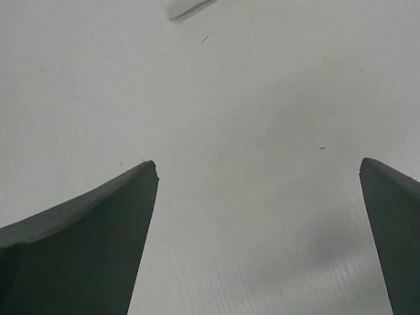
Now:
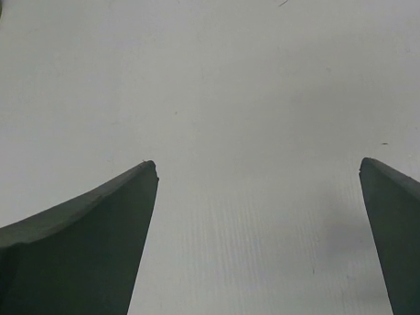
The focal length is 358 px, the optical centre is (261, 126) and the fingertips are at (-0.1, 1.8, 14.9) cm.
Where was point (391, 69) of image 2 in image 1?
[313, 77]
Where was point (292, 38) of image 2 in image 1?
[219, 68]
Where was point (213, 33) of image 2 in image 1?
[145, 79]
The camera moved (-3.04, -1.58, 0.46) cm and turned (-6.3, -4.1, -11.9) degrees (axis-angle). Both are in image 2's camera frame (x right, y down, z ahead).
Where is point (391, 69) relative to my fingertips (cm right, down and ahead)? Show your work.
Match in image 1: (313, 77)
Lens distortion: small
With the camera's turn undone = (313, 77) rotated by (6.3, 4.1, 11.9) degrees = (354, 50)
Disparity in x = 354 - 391 = -37 px
Pixels from centre = 354 - 261 = 93 px
Depth = (focal length * move right - pixels from centre * move ahead) / disparity = (358 * (-3.04) - 93 * 0.46) / (-37) = (-1088.32 - 42.78) / (-37) = -1131.1 / (-37) = 30.6 cm
Right of the camera = (x - centre x) * depth / focal length = (391 - 261) * 30.6 / 358 = 11.1 cm
Down from the camera = (y - centre y) * depth / focal length = (69 - 126) * 30.6 / 358 = -4.9 cm
Offset = (right, down, depth) - fingertips = (11.1, -4.9, 30.6) - (-0.1, 1.8, 14.9) = (11.2, -6.7, 15.7) cm
Would closing now pinch that exact spot? no
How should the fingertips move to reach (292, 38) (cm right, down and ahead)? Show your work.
Match in image 1: (219, 68)
Lens distortion: small
With the camera's turn undone = (219, 68) rotated by (6.3, 4.1, 11.9) degrees = (261, 22)
Disparity in x = 261 - 292 = -31 px
Pixels from centre = 261 - 261 = 0 px
Depth = (focal length * move right - pixels from centre * move ahead) / disparity = (358 * (-3.04) - 0 * 0.46) / (-31) = (-1088.32 - 0) / (-31) = -1088.32 / (-31) = 35.1 cm
Right of the camera = (x - centre x) * depth / focal length = (292 - 261) * 35.1 / 358 = 3.0 cm
Down from the camera = (y - centre y) * depth / focal length = (38 - 126) * 35.1 / 358 = -8.6 cm
Offset = (right, down, depth) - fingertips = (3.0, -8.6, 35.1) - (-0.1, 1.8, 14.9) = (3.1, -10.4, 20.2) cm
Would closing now pinch that exact spot? no
